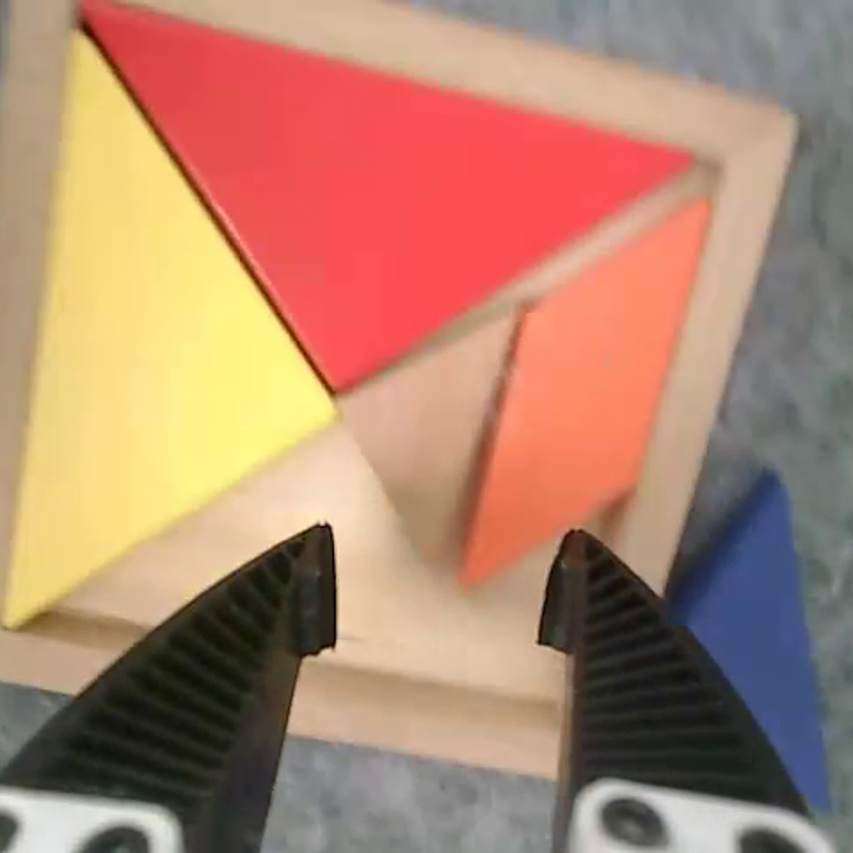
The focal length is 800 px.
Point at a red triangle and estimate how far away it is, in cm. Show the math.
Position in the image: (384, 199)
Edge pixels: (314, 362), (388, 76)
Apparent span = √((388 - 314)² + (362 - 76)²) = 295 px
Real span ≈ 4.5 cm
Distance = focal length × real span / apparent span = 800 × 4.5 / 295 = 12.2 cm
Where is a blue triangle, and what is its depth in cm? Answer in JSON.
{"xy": [734, 599], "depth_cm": 14.2}
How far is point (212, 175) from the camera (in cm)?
12.3
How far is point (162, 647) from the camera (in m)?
0.09
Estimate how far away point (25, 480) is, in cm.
13.3
